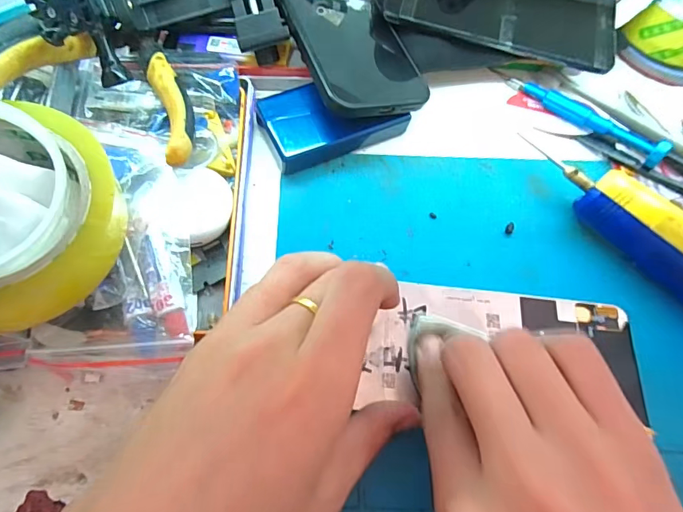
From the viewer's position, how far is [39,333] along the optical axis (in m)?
0.203

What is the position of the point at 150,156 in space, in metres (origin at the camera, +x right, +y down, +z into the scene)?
(-0.107, -0.056, 0.234)

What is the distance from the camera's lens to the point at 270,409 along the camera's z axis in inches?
5.97

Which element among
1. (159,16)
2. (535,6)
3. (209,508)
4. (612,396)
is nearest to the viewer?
(209,508)

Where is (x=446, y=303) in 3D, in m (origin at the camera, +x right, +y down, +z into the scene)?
(0.056, 0.024, 0.254)

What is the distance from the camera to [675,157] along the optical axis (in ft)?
0.953

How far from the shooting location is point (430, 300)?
0.834 feet

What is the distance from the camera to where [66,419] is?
8.47 inches

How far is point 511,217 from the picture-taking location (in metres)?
0.278

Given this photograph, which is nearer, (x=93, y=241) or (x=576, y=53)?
(x=93, y=241)

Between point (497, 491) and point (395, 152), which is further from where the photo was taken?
point (395, 152)

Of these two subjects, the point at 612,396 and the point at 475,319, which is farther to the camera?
the point at 475,319

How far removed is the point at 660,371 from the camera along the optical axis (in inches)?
9.92

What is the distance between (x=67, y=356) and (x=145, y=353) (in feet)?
0.127

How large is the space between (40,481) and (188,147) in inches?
6.78

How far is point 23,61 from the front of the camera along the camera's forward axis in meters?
0.196

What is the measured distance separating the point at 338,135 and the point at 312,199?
4.4 cm

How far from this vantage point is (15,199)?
181 mm

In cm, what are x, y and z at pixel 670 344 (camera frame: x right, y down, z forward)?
(17.1, 4.4, 25.4)

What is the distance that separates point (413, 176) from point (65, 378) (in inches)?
8.90

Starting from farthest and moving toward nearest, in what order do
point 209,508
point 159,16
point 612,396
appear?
1. point 159,16
2. point 612,396
3. point 209,508

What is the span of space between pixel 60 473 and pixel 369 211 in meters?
0.207

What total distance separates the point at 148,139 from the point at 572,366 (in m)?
0.233
